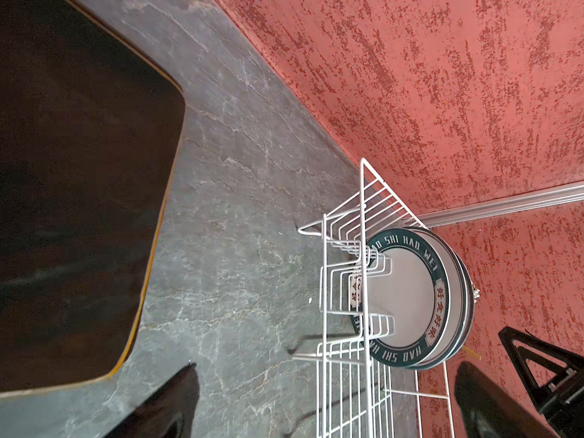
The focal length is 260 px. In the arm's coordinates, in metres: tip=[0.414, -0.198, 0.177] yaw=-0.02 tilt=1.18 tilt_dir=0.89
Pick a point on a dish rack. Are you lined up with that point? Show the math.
Dish rack: at (354, 418)
Where the gripper would land, going straight down: (121, 359)
Offset right in the image ≈ 0.321 m
Offset up in the image ≈ -0.099 m
Image right, in the arm's axes = (cos(yaw), sin(yaw)) = (cos(-0.02), sin(-0.02)) = (1.000, -0.020)
Image up, in the arm's axes = (-sin(yaw), cos(yaw)) = (0.020, 1.000)
Move = offset right × image right + offset up × image up = 0.321 × (1.000, -0.020) + (-0.099) × (0.020, 1.000) = (0.319, -0.105) m
New position = tip + move = (0.414, -0.198) + (0.319, -0.105) = (0.733, -0.303) m
Distance to move = √(0.319² + (-0.105)²) = 0.336 m
Lined up (within 0.02 m)? 0.336 ≥ 0.02, so no
